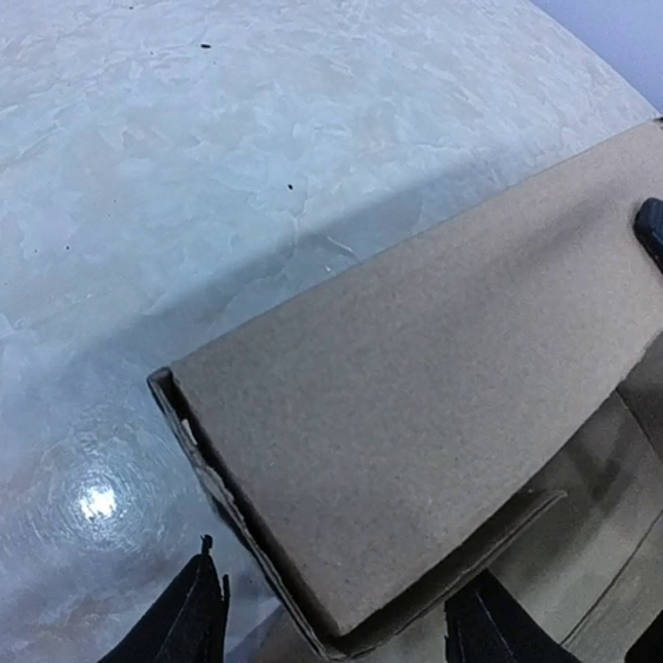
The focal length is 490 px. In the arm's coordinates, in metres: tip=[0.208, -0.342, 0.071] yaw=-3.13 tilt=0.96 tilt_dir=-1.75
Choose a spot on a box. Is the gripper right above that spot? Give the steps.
Box: at (366, 428)
Where the gripper would land: (331, 573)
Gap right in the picture: about -0.002 m
Gap up in the picture: about 0.023 m
Picture right, in the arm's axes = (cos(yaw), sin(yaw)) = (cos(-3.13), sin(-3.13)) = (-1.000, -0.012)
Picture up, in the arm's axes = (-sin(yaw), cos(yaw)) = (0.012, -1.000)
Move = gap right * picture right + gap up * picture up = -0.002 * (-1.000, -0.012) + 0.023 * (0.012, -1.000) = (0.002, -0.023) m
New position = tip + move = (0.208, -0.342) + (0.002, -0.023) = (0.210, -0.365) m
Distance to move = sqrt(0.002^2 + (-0.023)^2) = 0.023 m
Lined up (within 0.02 m)? 0.023 >= 0.02, so no
